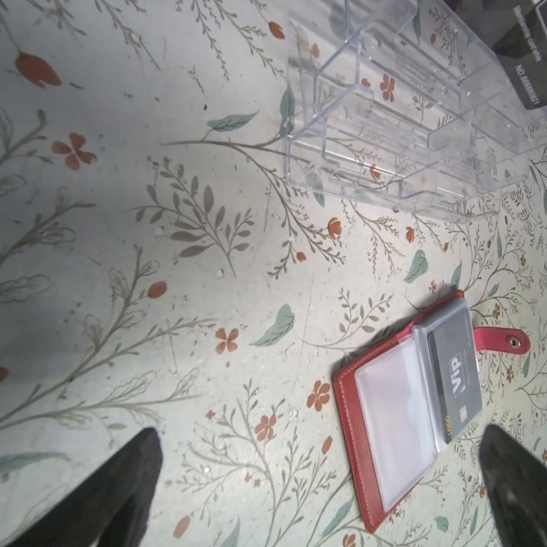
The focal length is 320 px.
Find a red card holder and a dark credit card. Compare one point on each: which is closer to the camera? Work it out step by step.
Red card holder: pixel (491, 338), depth ≈ 29.0 cm
Dark credit card: pixel (450, 340), depth ≈ 24.5 cm
Comparison: 24.5 < 29.0
Closer: dark credit card
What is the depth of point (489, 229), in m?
0.331
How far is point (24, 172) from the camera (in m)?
0.108
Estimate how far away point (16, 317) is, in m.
0.106
